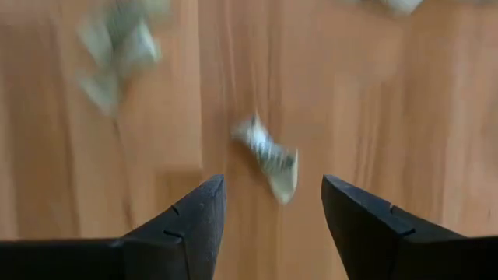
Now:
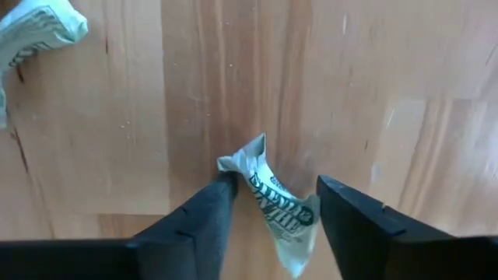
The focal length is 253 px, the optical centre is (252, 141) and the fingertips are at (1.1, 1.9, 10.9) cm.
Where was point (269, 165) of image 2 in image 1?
[264, 130]
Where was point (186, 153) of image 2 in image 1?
[213, 125]
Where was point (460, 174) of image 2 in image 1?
[392, 157]
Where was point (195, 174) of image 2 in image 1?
[217, 139]
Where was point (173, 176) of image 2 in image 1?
[205, 141]
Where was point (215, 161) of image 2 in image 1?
[230, 129]
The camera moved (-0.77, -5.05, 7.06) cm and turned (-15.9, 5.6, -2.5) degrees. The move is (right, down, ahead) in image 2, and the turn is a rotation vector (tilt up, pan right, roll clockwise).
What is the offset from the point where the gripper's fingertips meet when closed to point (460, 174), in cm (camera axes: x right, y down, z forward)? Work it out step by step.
Same point in image 1: (392, 157)
Lens distortion: small
Corrected for the turn = (392, 157) rotated by (15.9, -5.6, 2.5) degrees = (364, 92)
Shift in x = 364 - 460 = -96 px
Pixels from centre = 364 - 252 = 112 px
Depth = (focal length * move right - pixels from centre * move ahead) / shift = (253 * (-0.77) - 112 * 7.06) / (-96) = (-194.81 - 790.72) / (-96) = -985.53 / (-96) = 10.3 cm
Right of the camera = (x - centre x) * depth / focal length = (460 - 252) * 10.3 / 253 = 8.5 cm
Down from the camera = (y - centre y) * depth / focal length = (174 - 141) * 10.3 / 253 = 1.3 cm
From the fingertips = (right, down, depth) - fingertips = (8.5, 1.3, 10.3) - (1.1, 1.9, 10.9) = (7.4, -0.6, -0.6) cm
Between the fingers? no
